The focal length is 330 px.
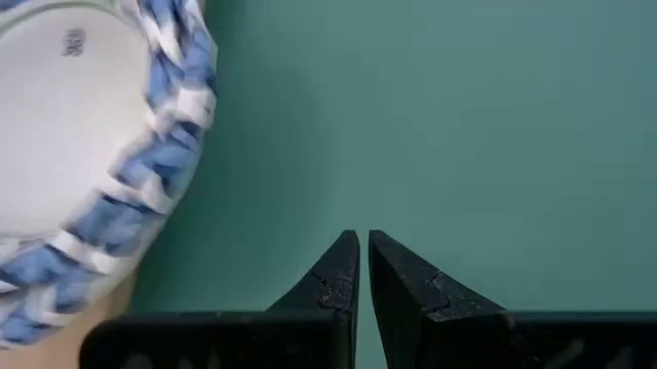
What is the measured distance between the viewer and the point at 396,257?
0.083 metres

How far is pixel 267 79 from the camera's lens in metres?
0.250

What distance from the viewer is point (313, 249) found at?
0.646 feet

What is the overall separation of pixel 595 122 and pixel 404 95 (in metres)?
0.103

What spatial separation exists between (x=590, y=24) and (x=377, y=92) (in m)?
0.128

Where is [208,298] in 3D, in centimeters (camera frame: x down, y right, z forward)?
(7.0, -7.7, 20.7)

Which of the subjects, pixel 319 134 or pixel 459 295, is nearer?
pixel 459 295

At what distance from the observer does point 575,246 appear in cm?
16.1

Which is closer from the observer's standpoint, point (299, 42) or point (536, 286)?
point (536, 286)

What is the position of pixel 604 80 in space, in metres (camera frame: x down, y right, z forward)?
(-0.058, 0.148, 0.179)

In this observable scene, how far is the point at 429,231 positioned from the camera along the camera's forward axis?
0.182m

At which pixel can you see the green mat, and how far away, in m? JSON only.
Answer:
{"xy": [462, 122], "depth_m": 0.195}

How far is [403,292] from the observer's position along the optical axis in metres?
0.069

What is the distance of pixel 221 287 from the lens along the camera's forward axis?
0.678 feet

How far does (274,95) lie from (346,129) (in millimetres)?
65

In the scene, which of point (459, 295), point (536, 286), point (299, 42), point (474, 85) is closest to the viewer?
point (459, 295)

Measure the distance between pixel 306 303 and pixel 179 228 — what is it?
7.78 inches

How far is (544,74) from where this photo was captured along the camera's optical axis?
0.620 feet
